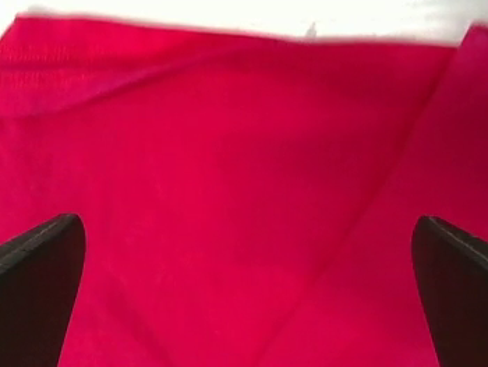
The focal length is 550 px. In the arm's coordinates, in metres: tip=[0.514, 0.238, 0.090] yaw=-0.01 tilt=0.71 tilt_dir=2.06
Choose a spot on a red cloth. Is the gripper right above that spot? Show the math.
Red cloth: at (248, 179)
Where the gripper would land: (309, 155)
Gap right in the picture ≈ -0.025 m
Gap up in the picture ≈ -0.012 m
Picture right, in the arm's axes = (cos(yaw), sin(yaw)) = (cos(-0.01), sin(-0.01)) = (1.000, -0.010)
Picture up, in the arm's axes = (-sin(yaw), cos(yaw)) = (0.010, 1.000)
Move = gap right · picture right + gap up · picture up = -0.025 · (1.000, -0.010) + (-0.012) · (0.010, 1.000) = (-0.025, -0.012) m
New position = tip + move = (0.514, 0.238) + (-0.025, -0.012) = (0.489, 0.226) m
Distance to move = √((-0.025)² + (-0.012)²) = 0.028 m
Lined up (within 0.02 m)? 0.028 ≥ 0.02, so no
